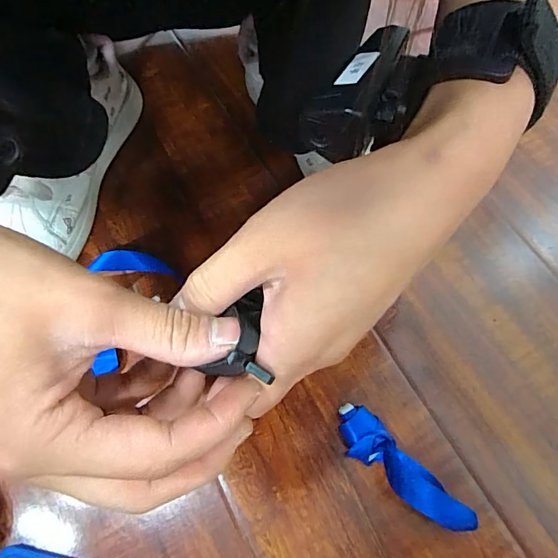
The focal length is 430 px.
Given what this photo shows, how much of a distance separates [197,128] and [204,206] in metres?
0.092

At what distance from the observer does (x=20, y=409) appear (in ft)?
0.391

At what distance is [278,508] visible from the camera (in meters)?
0.282

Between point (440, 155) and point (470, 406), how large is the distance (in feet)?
0.726

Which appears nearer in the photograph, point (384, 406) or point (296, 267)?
point (296, 267)

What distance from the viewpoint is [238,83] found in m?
0.433

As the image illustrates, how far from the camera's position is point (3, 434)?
0.117 meters

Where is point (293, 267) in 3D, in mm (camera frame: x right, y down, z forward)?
(5, -4, 147)

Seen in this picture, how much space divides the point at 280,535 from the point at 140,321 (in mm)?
206

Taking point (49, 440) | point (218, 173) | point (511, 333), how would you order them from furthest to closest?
point (218, 173), point (511, 333), point (49, 440)

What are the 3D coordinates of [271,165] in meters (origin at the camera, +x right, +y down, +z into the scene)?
(-0.007, -0.103, 0.394)

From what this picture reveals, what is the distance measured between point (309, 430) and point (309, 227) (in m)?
0.197

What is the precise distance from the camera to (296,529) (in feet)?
0.909

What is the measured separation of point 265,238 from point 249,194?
242 mm

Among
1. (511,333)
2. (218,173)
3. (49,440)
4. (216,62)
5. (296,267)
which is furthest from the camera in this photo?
(216,62)

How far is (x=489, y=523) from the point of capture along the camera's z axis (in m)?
0.274

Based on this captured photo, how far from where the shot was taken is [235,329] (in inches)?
5.99

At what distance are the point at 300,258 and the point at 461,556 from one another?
242mm

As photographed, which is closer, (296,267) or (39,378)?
(39,378)

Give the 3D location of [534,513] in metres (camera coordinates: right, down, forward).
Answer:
(0.162, 0.149, 0.276)

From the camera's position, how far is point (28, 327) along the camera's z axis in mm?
125

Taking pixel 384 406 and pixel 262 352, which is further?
pixel 384 406

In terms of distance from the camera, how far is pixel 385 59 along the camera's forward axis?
195mm
